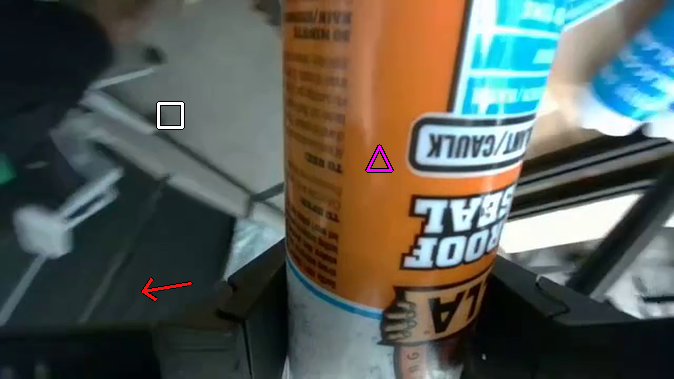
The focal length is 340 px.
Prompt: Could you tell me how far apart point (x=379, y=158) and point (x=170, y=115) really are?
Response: 70.2 in

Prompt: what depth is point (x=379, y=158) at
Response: Somewhere near 2.1 in.

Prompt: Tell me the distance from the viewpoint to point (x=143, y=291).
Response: 67.0 in from the camera.

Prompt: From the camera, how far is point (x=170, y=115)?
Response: The depth is 62.9 in.

